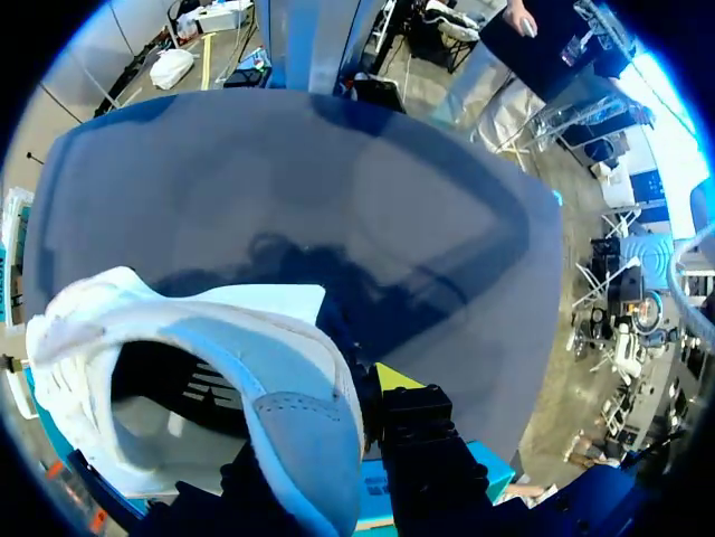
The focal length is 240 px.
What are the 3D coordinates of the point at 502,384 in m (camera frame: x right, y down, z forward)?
(0.320, 0.240, 0.403)

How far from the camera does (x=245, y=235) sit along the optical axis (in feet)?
0.993

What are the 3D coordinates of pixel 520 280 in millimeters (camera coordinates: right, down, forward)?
(348, 13, 413)

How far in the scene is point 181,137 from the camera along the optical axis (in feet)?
0.895

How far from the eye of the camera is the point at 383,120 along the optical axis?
0.351 m

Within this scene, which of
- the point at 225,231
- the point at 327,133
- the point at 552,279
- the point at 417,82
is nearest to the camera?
the point at 225,231

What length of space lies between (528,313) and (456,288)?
0.764 ft

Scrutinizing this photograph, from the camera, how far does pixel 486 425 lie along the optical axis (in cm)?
39.6

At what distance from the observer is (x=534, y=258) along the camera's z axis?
1.403ft

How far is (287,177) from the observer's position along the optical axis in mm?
317

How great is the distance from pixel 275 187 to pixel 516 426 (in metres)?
0.776

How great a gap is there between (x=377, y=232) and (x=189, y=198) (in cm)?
29.7

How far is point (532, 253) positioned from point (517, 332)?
181 millimetres

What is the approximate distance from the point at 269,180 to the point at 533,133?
2.426m

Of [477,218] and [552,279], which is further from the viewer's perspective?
[552,279]

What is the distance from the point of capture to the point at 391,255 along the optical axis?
0.349 m

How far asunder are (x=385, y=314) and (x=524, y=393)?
1.493 ft

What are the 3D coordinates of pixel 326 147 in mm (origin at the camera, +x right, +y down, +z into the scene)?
(-45, -198, 329)

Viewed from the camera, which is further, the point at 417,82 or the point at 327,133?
the point at 417,82

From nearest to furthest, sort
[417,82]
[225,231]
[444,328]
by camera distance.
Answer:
[225,231] → [444,328] → [417,82]

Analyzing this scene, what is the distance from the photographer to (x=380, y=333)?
1.125 ft

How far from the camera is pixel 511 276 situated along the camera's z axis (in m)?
0.406

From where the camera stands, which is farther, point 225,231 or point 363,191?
point 363,191
